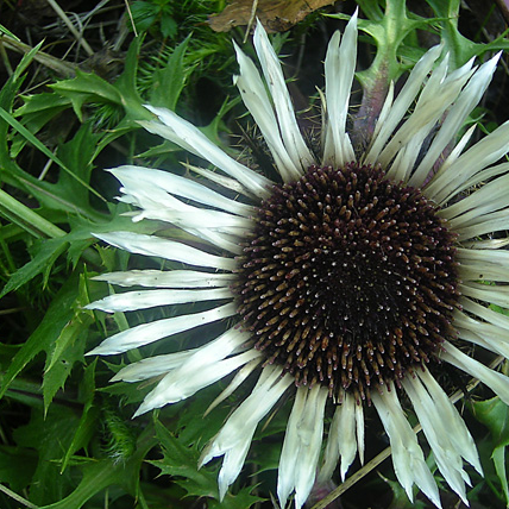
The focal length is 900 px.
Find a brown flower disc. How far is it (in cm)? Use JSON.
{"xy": [347, 278], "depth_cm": 15.6}
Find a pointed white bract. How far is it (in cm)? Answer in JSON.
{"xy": [339, 94], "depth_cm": 15.5}
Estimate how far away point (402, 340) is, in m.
0.161
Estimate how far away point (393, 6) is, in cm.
16.2
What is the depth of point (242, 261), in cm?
16.2
